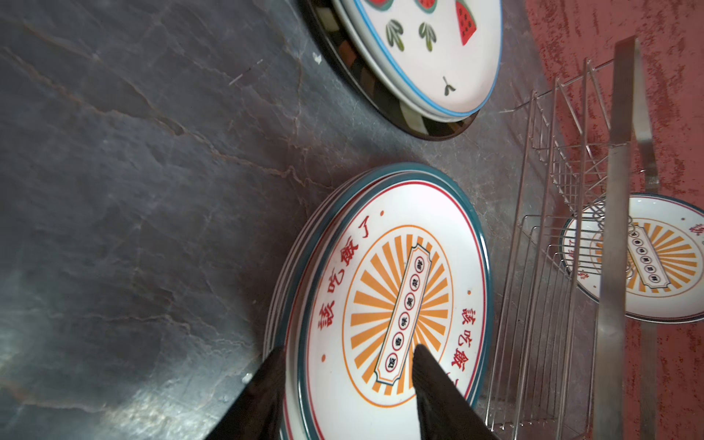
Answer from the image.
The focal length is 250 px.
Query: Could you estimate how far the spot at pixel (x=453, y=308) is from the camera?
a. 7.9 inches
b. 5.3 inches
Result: a. 7.9 inches
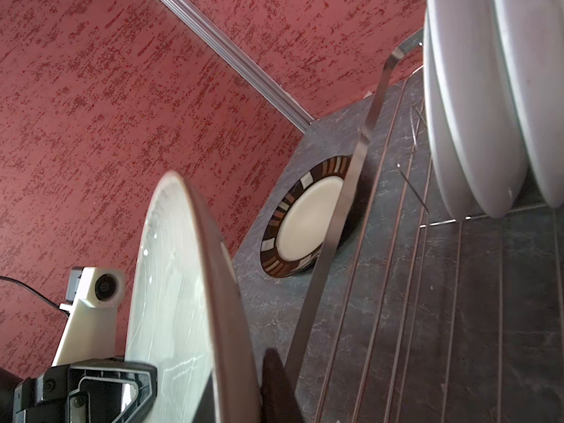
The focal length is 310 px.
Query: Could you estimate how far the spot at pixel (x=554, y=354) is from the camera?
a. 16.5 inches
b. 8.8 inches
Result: b. 8.8 inches
